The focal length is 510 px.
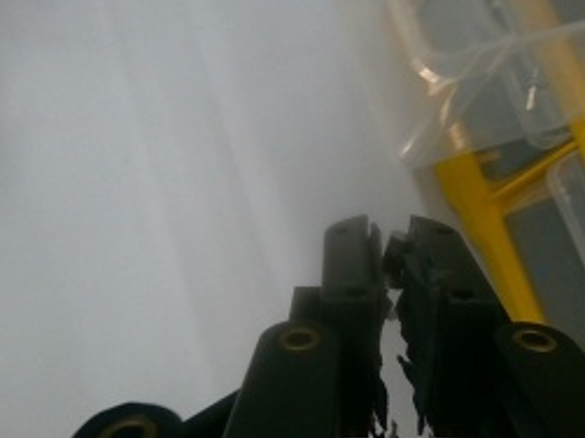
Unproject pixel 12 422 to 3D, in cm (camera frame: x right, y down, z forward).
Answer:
(-14.2, 10.4, 26.7)

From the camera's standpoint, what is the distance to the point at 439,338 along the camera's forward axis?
77 mm

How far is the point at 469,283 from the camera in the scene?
0.268ft

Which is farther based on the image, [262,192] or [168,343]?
[262,192]

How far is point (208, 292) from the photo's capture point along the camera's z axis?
0.288 m

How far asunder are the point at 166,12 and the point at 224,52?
0.046 metres

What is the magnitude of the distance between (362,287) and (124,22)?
304 millimetres

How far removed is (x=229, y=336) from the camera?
282mm

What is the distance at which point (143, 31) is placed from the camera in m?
0.330

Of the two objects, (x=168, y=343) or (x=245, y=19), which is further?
(x=245, y=19)

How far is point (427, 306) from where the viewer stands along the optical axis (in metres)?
0.083

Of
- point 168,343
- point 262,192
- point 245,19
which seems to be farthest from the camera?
point 245,19

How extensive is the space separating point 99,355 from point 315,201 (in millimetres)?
146

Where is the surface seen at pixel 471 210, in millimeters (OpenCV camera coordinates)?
(102, -5, 280)

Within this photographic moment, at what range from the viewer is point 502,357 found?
0.222 ft

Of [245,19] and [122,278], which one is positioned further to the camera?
[245,19]

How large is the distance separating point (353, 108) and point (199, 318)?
15.9 cm

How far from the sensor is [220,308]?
28.6 cm

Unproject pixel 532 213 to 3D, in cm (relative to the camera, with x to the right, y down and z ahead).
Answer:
(12.3, -0.3, 25.0)

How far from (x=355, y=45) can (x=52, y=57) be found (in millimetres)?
187

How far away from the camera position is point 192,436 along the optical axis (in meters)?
0.065

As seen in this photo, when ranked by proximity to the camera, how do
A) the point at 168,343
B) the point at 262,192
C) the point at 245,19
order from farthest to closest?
1. the point at 245,19
2. the point at 262,192
3. the point at 168,343

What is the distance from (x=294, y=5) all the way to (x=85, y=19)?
5.18 inches
